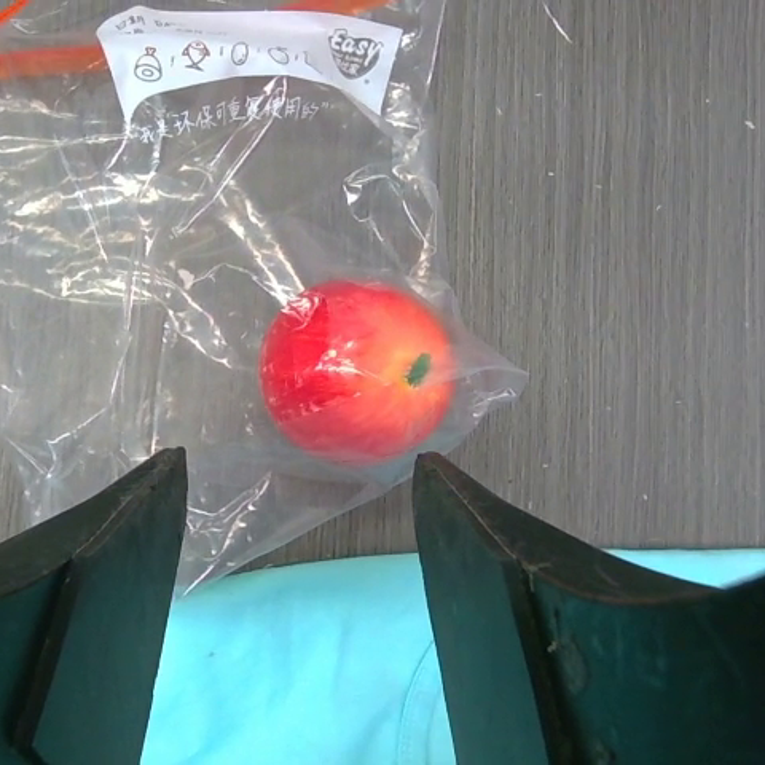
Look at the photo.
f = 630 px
### Report the distance the white label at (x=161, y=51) lies ahead of the fingertips along the gripper's heading.
A: 16.5 cm
B: 2.9 cm
C: 9.2 cm
D: 5.1 cm
A

### how far is the bag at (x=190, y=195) in front of gripper along the direction its pointing
A: 32.9 cm
B: 18.4 cm
B

### Is the gripper going to be short of the red fake fruit even after moving 6 cm in the direction it points?
A: Yes
B: No
A

### Is the orange zip strip at (x=77, y=59) at a distance of less than 20 cm from the tips of the gripper fingers?
A: No
B: Yes
A

### Tell me if the white label is further right than the fingers.
A: No
B: Yes
A

